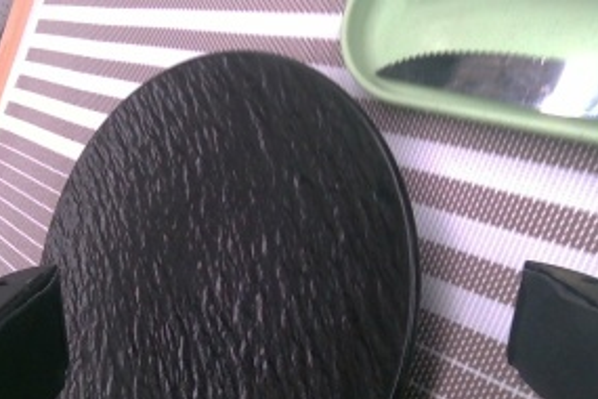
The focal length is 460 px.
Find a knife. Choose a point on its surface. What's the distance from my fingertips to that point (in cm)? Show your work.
Where the fingertips would meet: at (278, 282), depth ≈ 11.4 cm
Knife: at (584, 89), depth ≈ 13.5 cm
Forward = object depth - fingertip depth = 13.5 - 11.4 = 2.1 cm
Right of the fingertips ≈ 9.3 cm
Down from the fingertips ≈ -5.6 cm
Distance = √(forward² + right² + down²) = √(2.1² + 9.3² + (-5.6)²) = 11.1 cm
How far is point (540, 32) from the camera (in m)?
0.145
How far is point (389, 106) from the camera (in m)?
0.174
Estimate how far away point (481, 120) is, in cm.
14.2
